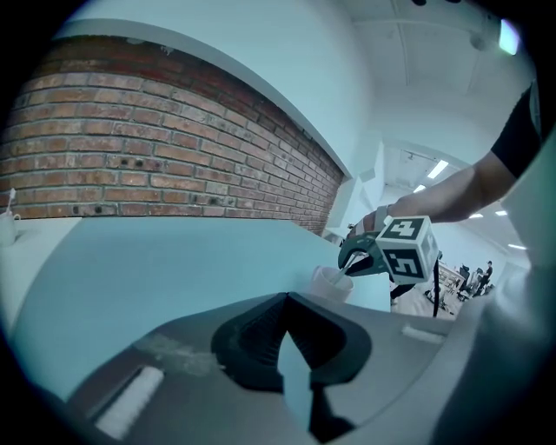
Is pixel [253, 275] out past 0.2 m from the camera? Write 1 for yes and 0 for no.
1
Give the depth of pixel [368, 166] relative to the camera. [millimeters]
Estimated at 1308 mm.
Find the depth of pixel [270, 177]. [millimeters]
Somewhere near 774 mm.
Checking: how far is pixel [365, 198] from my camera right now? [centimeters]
About 260.8 cm.
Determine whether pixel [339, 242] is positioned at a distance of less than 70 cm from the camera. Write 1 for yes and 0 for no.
0
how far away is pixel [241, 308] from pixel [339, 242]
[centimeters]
Close to 194.1 cm.
